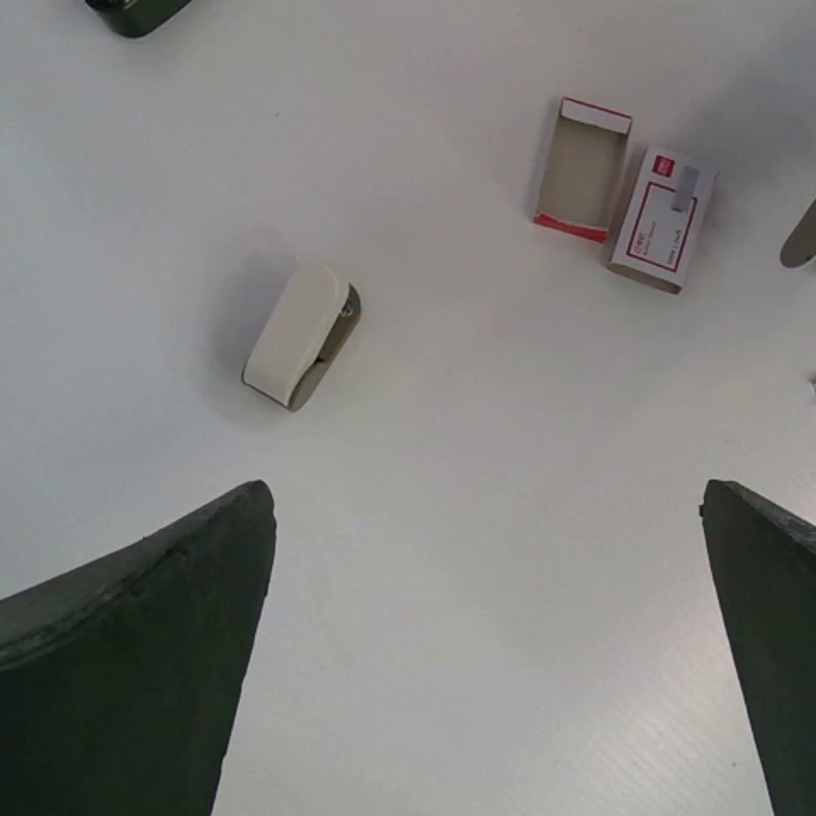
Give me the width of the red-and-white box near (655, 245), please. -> Probably around 0.038 m.
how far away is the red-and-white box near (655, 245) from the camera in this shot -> The camera is 0.363 m from the red-and-white box near (655, 245).
